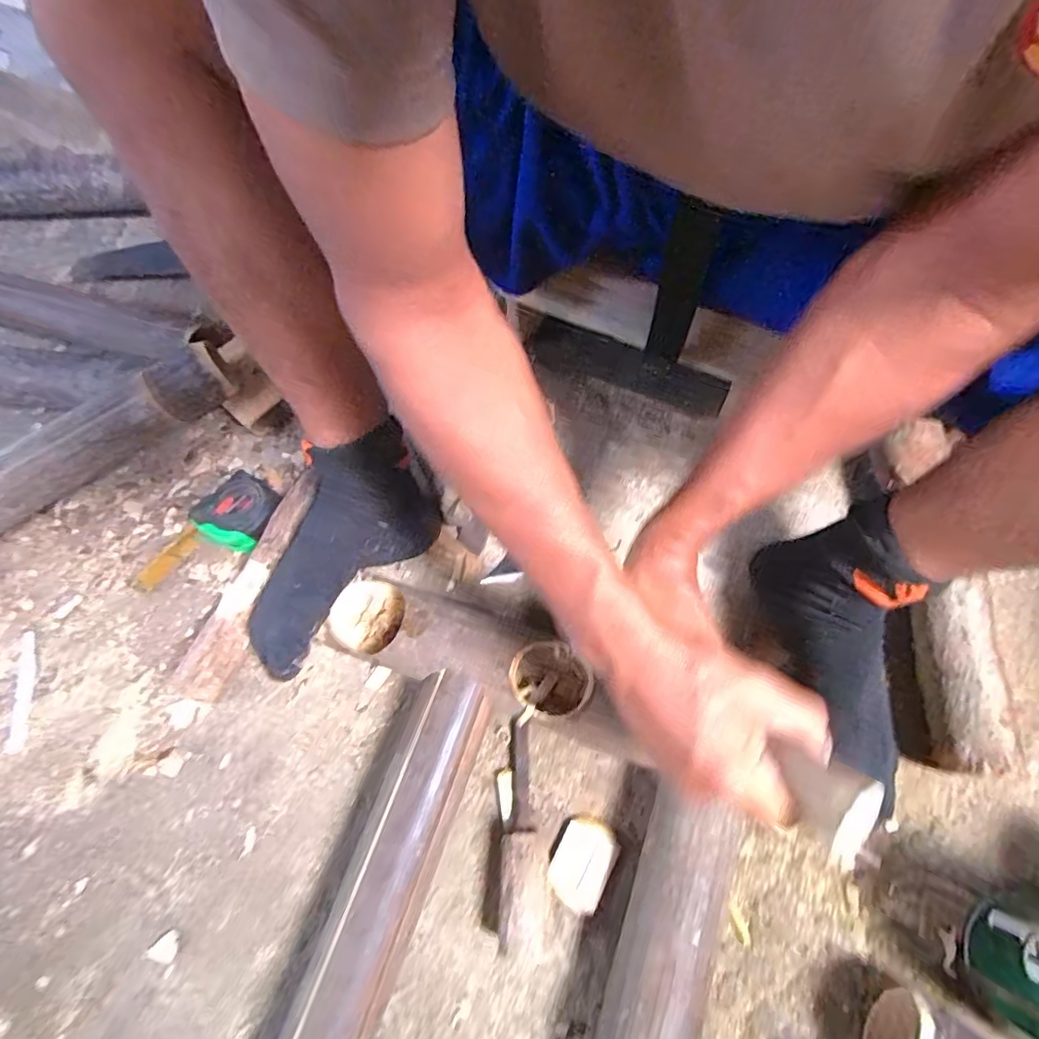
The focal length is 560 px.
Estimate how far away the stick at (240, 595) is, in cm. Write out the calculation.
Edges: (314, 477), (179, 695)
Physical span ~ 24.1 cm
Span in the image = sqrt((314 - 179)**2 + (695 - 477)**2) = 256 px
Depth = focal length * physical span / span in the image = 560 * 24.1 / 256 = 52.7 cm
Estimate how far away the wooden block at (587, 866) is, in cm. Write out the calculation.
Edges: (599, 820), (564, 906)
Physical span ~ 7.5 cm
Span in the image = sqrt((599 - 564)**2 + (906 - 820)**2) = 93 px
Depth = focal length * physical span / span in the image = 560 * 7.5 / 93 = 45.2 cm
